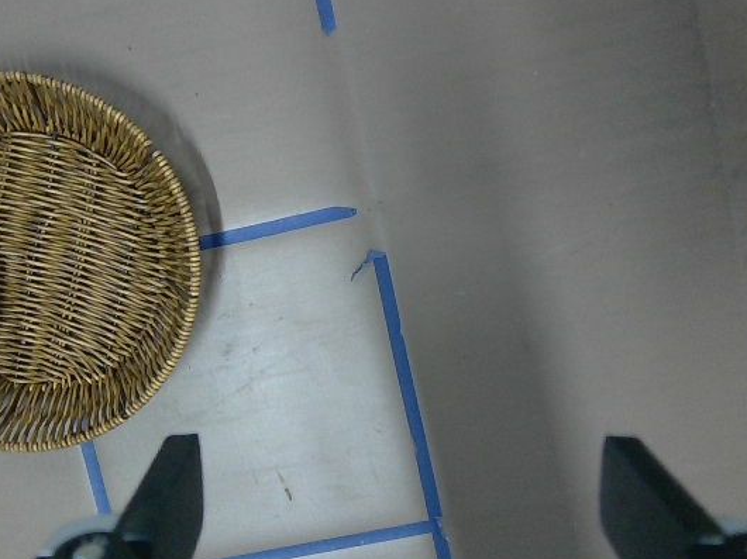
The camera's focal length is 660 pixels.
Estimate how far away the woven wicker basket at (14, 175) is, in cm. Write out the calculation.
Actual size ≈ 24.5 cm
Opposite edges: (39, 76), (39, 449)
Apparent size = 449 - 76 = 373 px
Depth = focal length × actual size / apparent size = 660 × 24.5 / 373 = 43.4 cm
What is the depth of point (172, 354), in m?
0.43
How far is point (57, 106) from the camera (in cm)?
42.7
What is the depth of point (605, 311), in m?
0.46
